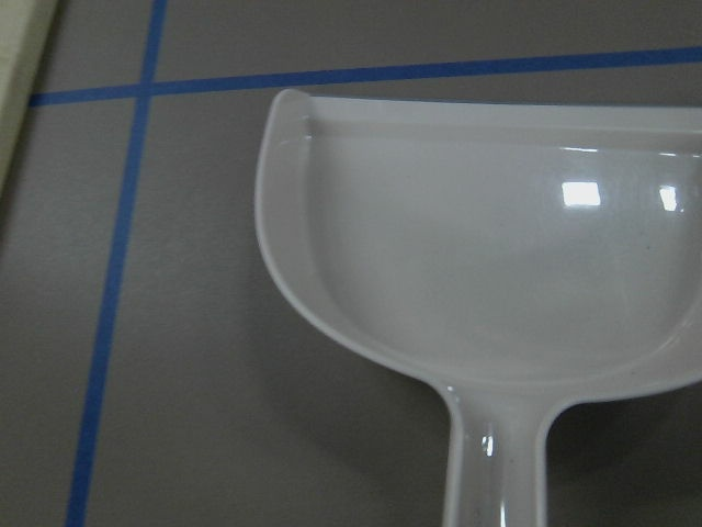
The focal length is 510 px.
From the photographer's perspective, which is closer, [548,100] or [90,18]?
[548,100]

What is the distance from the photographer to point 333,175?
27.6 centimetres

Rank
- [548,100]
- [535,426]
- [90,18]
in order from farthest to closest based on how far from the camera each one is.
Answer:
1. [90,18]
2. [548,100]
3. [535,426]

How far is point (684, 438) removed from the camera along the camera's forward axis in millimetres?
217

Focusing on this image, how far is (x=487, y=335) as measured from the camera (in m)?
0.237

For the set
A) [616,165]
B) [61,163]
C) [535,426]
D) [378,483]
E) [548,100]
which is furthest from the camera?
[61,163]

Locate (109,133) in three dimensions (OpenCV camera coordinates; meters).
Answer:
(-0.150, -0.082, 0.315)

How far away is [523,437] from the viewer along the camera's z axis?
0.194 meters

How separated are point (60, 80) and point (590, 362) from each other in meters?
0.357

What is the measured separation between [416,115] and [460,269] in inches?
3.58

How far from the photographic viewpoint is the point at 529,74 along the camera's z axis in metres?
0.283

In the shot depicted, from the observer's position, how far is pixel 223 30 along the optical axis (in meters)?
0.329

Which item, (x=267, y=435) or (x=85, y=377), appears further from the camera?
(x=85, y=377)

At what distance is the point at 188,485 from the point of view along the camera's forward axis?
0.242 meters

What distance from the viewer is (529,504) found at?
184mm

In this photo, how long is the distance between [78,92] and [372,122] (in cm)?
19.7

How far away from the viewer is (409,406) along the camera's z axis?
237 millimetres

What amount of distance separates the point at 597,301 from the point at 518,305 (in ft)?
0.116

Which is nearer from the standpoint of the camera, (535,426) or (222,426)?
(535,426)

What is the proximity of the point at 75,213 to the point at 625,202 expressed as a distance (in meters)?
0.300

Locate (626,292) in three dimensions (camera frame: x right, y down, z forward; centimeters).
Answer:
(12.6, 1.2, 23.4)

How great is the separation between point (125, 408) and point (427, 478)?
0.153 m

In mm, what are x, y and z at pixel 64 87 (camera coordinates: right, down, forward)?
(-188, -117, 333)
